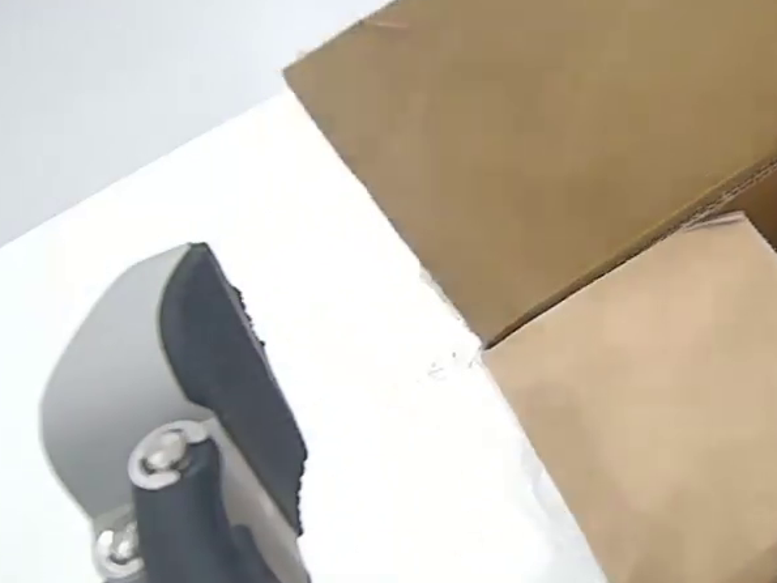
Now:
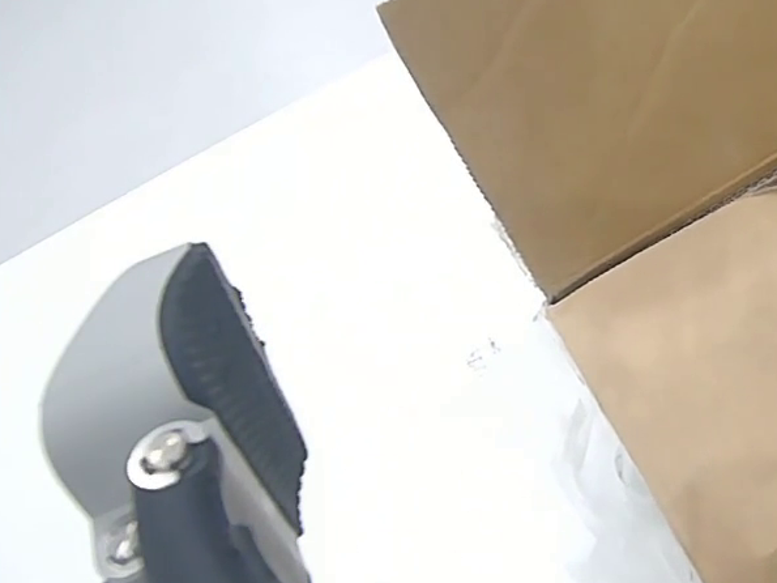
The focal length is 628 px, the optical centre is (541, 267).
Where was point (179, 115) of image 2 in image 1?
[156, 100]
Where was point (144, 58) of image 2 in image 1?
[120, 41]
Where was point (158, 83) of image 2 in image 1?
[135, 67]
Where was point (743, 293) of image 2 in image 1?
[678, 323]
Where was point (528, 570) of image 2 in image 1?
[484, 575]
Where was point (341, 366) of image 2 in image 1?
[304, 372]
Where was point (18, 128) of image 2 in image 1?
out of view
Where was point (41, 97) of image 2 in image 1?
[16, 81]
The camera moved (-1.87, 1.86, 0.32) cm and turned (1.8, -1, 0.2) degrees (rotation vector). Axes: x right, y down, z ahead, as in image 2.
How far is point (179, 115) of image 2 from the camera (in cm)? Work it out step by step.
Same point in image 1: (156, 100)
Lens distortion: too large to triangulate
Depth by eye: about 139.6 cm
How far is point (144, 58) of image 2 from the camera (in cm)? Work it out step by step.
Same point in image 1: (120, 41)
Lens distortion: too large to triangulate
Depth by eye: about 149.3 cm
